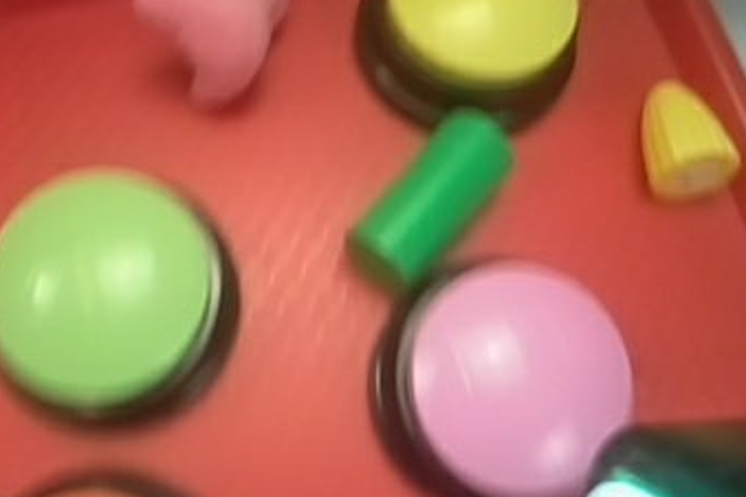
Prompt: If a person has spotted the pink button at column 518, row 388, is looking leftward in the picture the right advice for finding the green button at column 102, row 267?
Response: yes

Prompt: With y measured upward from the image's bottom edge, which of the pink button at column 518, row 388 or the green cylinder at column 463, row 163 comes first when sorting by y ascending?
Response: the pink button

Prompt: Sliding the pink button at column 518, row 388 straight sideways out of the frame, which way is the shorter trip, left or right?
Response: right

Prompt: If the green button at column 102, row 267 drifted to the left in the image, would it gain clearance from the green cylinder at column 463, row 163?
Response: yes

